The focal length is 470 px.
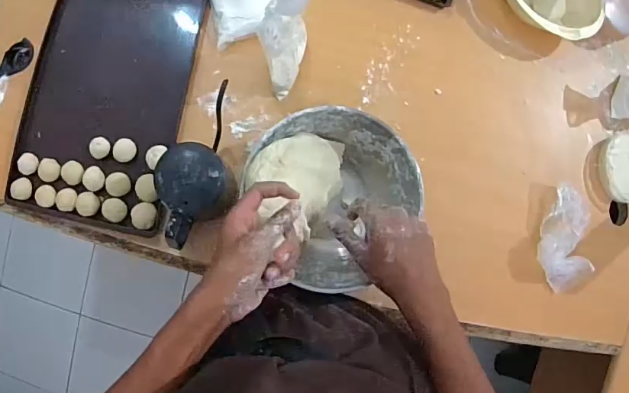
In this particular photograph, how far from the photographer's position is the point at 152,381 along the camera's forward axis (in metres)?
0.390

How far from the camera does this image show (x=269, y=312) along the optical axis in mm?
505

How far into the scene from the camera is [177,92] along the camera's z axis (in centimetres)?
62.5

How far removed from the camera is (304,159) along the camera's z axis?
57.3 centimetres

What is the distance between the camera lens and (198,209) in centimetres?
51.5

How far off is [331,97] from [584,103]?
45.1 centimetres

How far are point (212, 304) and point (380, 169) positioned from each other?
0.300m

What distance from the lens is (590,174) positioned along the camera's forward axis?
0.701 meters

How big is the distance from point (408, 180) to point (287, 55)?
0.232m

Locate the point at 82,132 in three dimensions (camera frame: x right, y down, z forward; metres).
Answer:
(-0.326, -0.089, 0.602)

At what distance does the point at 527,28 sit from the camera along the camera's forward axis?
0.700 metres

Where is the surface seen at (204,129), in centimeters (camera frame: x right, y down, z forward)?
(-14.9, -9.2, 62.4)

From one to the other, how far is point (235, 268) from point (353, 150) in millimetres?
274

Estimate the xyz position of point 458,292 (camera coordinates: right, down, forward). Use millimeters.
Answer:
(218, 143, 673)

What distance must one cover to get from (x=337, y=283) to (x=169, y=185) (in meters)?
0.238

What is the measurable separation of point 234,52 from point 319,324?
392 mm

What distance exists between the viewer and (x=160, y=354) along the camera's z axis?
399 mm

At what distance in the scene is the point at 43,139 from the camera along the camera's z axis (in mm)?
595
